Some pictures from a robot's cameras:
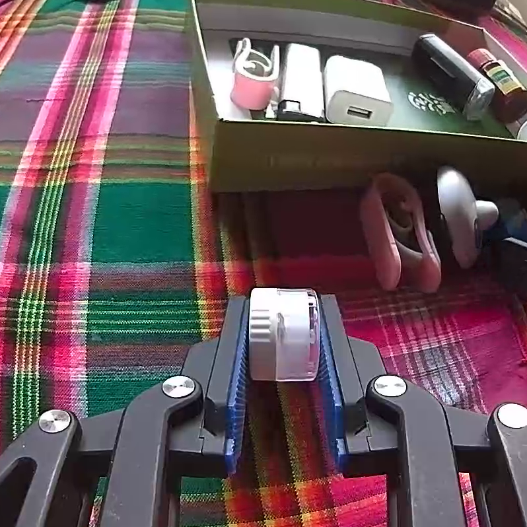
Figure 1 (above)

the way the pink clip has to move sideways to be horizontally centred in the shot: left.
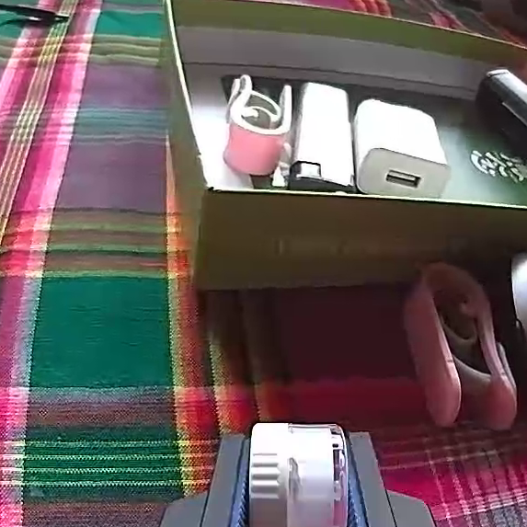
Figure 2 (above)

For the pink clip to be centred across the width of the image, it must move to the left.
